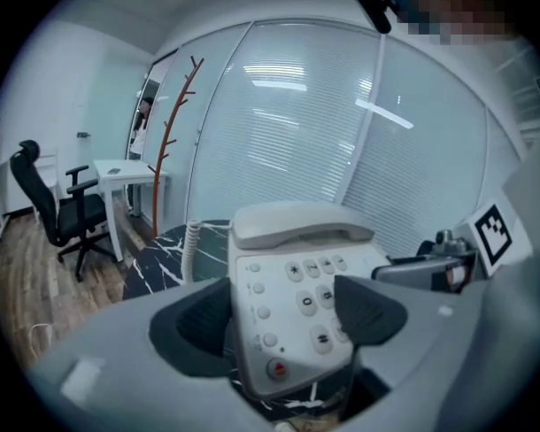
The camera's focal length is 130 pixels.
| closer one (point (177, 220), the coat stand at (166, 142)) | the coat stand at (166, 142) |
| the coat stand at (166, 142) / point (177, 220) distance | 718 mm |
| point (292, 136) camera range | 710 mm |
| 3D dist point (292, 136) to point (161, 136) | 1362 mm |
